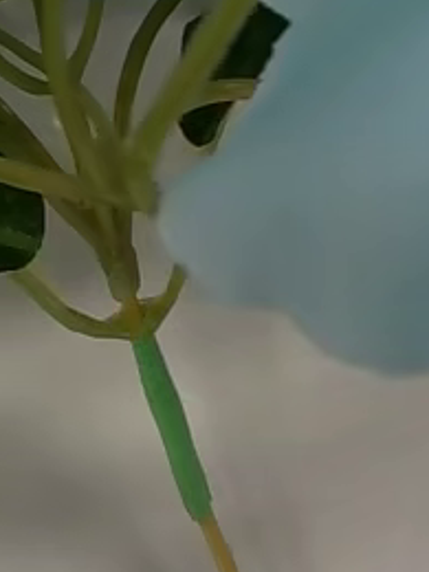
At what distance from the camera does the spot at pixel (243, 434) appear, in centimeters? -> 15.5 centimeters
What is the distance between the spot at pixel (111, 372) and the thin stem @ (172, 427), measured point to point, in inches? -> 0.5 inches
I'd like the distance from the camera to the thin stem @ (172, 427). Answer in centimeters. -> 14.4 centimeters
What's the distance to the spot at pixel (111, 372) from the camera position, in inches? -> 5.8 inches
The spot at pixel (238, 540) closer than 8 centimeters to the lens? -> no
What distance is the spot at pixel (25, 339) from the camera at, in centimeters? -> 14.2 centimeters
